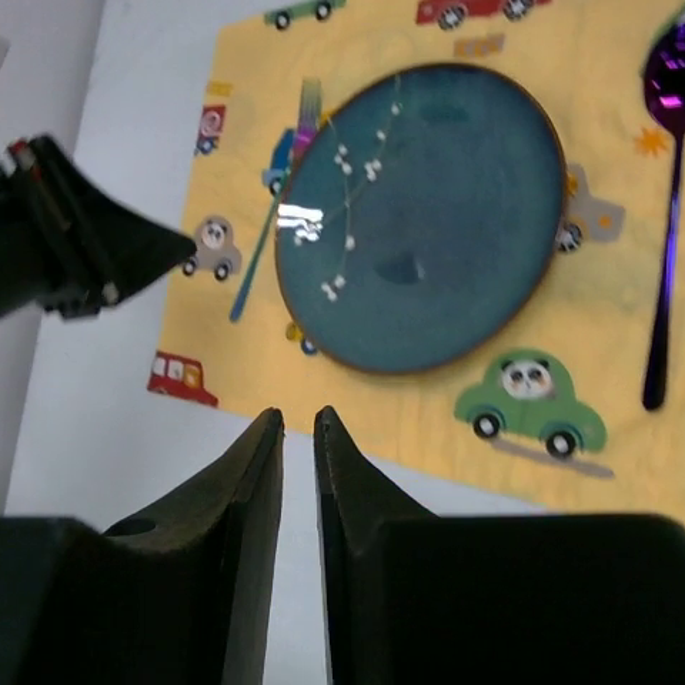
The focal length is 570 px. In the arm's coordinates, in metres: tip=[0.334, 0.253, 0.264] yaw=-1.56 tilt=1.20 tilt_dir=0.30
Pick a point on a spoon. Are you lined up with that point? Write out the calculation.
Spoon: at (668, 230)
Going straight down, the gripper lands at: (543, 449)
Gap right in the picture ≈ 0.080 m
Gap up in the picture ≈ 0.114 m
Picture right, in the arm's axes = (cos(yaw), sin(yaw)) = (cos(-1.56), sin(-1.56)) = (0.011, -1.000)
Picture up, in the arm's axes = (-sin(yaw), cos(yaw)) = (1.000, 0.011)
Move = gap right × picture right + gap up × picture up = 0.080 × (0.011, -1.000) + 0.114 × (1.000, 0.011) = (0.115, -0.079) m
Target = tip + move = (0.334, 0.253) + (0.115, -0.079) = (0.449, 0.174) m
Length of the move = √(0.115² + (-0.079)²) = 0.140 m
Lined up (within 0.02 m)? 0.140 ≥ 0.02, so no
